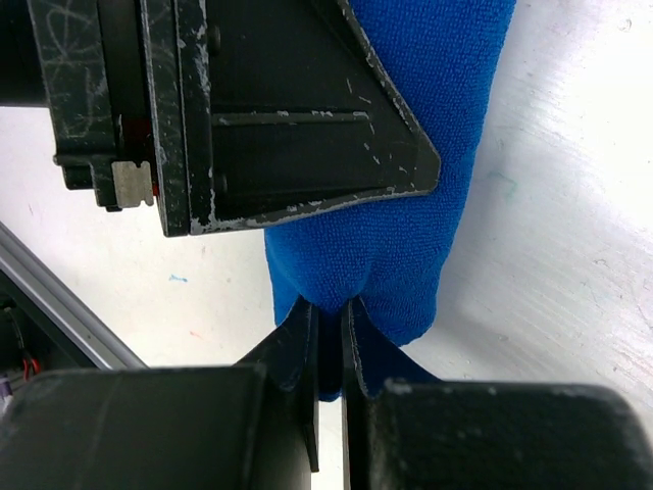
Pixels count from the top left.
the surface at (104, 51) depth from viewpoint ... 7.3 cm
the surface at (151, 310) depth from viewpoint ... 27.4 cm
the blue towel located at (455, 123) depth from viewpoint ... 13.1 cm
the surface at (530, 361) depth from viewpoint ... 16.5 cm
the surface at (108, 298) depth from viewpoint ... 29.4 cm
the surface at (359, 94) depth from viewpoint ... 10.6 cm
